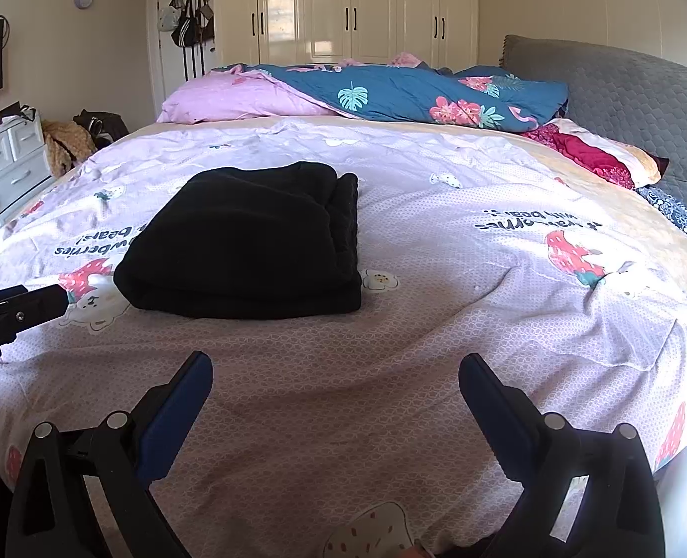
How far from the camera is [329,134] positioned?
65.0cm

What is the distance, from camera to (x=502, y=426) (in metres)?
0.070

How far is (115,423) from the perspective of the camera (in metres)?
0.057

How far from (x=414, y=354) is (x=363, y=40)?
2.808 meters

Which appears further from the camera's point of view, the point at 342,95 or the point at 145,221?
the point at 342,95

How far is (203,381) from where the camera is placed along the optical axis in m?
0.096

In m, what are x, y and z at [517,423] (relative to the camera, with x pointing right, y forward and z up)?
(0.046, 0.064, -0.038)

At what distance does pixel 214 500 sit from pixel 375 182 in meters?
0.428

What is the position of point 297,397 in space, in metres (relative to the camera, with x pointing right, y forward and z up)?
(-0.025, 0.158, -0.066)

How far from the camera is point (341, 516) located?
0.363ft

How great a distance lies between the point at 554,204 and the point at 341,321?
1.383 feet

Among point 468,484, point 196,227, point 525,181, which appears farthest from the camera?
point 525,181

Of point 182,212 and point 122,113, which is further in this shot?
point 122,113

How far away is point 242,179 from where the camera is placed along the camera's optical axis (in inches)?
12.86

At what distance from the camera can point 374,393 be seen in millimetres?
158

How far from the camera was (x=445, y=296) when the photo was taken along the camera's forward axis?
23.2 cm

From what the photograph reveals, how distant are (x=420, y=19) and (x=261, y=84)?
1.988m
